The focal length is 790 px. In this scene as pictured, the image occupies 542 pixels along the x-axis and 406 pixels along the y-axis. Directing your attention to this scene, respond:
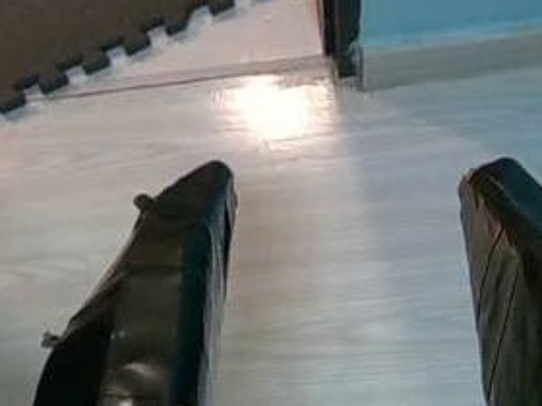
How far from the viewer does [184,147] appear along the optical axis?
0.870 meters

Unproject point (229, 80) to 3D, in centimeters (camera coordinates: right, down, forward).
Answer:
(-4.6, -14.2, 90.3)

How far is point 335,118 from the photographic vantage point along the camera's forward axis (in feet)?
2.856

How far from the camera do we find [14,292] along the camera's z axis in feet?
2.691

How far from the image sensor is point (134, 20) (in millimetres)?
933

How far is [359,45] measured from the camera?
2.713 ft

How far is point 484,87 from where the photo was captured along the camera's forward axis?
87.2 cm

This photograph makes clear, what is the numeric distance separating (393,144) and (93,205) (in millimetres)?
327

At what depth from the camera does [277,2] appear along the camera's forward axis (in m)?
0.946

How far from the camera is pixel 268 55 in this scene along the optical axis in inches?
35.95

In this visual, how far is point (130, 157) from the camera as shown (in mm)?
871

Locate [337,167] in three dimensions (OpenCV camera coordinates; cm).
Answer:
(7.3, -3.9, 84.5)

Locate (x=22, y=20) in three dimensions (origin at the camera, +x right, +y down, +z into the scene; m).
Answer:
(-0.301, -0.222, 0.946)
